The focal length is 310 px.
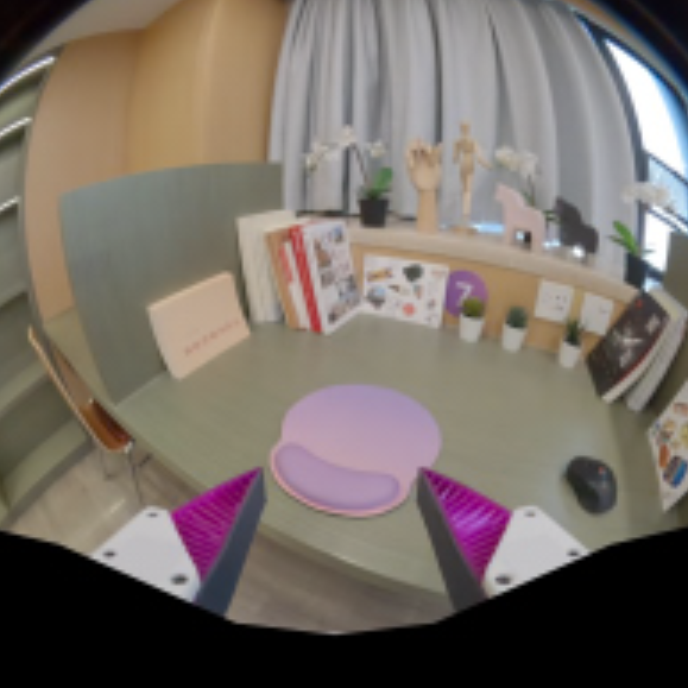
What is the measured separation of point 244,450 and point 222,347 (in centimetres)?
30.6

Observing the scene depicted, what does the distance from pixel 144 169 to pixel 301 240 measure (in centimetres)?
113.4

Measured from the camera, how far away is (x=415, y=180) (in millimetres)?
677

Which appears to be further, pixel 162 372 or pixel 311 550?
pixel 162 372

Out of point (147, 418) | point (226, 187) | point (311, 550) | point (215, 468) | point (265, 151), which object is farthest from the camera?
point (265, 151)

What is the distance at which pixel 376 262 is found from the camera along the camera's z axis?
0.763 metres

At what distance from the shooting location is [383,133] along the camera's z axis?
3.115 ft

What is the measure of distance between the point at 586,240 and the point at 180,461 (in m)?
0.953

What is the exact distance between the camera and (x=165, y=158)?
3.183ft

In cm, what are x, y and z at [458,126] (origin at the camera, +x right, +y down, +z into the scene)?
(37.8, -71.5, 78.2)

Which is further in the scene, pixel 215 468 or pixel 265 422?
pixel 265 422

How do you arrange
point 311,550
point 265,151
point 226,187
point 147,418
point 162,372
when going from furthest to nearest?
point 265,151 → point 226,187 → point 162,372 → point 147,418 → point 311,550

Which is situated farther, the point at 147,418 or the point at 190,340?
the point at 190,340

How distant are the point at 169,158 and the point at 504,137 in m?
1.285

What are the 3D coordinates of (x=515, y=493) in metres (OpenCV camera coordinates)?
(0.221, 0.189, 0.320)

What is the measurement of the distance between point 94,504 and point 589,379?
1.914 m

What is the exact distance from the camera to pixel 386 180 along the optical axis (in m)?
0.747

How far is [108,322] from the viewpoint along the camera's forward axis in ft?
1.416

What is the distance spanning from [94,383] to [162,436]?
0.965 feet

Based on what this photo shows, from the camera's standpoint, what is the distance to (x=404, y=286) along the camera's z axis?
0.747m

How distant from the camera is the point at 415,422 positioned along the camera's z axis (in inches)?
17.47

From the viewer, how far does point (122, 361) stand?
47.3 cm

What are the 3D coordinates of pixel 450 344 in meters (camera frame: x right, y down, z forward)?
(0.238, -0.001, 0.667)
